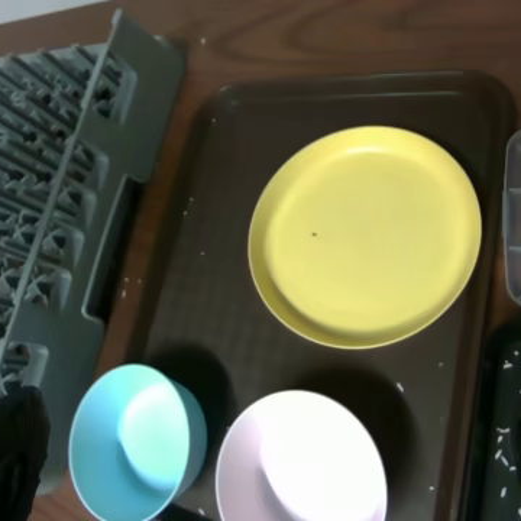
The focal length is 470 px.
Operator: How far ahead of your fingertips is the yellow plate at (366, 226), counting only the way the gripper faces?
Robot: around 291 mm
Operator: Tell me the up/down offset of the white bowl at (298, 463) relative to the end effector's line of sight in the wrist image.
Robot: down by 214 mm
Operator: Is the yellow plate at (366, 226) left or right of the robot hand?
Robot: right
Operator: Looking down the gripper's axis, how far ahead of the tips is the light blue bowl at (138, 440)?
Robot: around 237 mm
Operator: Please say whether the light blue bowl at (138, 440) lies to the right of the robot's hand. True or false?
Robot: false
Operator: Which side of the fingers is the white bowl at (298, 463) on, and how far over?
Robot: right by 18 mm
Operator: how far ahead of the gripper tips is the white bowl at (298, 463) along its axis
Robot: around 184 mm
